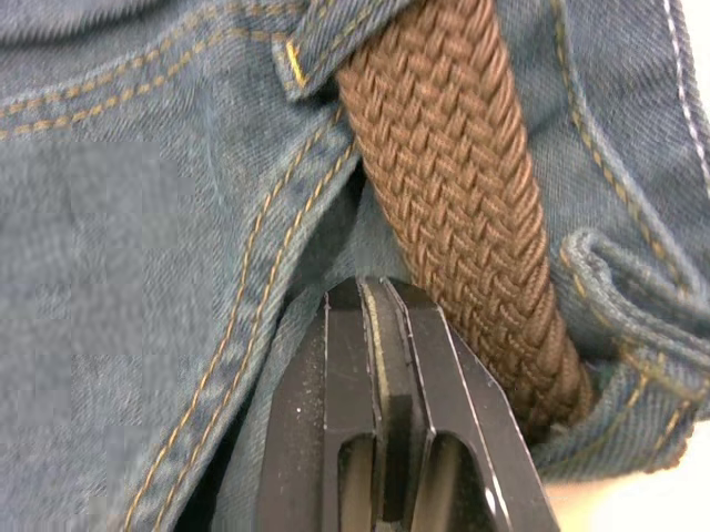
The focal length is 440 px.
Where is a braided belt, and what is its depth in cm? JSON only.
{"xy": [427, 91], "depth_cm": 7.6}
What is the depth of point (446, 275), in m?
0.080
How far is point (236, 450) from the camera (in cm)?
8.8
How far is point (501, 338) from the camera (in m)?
0.078
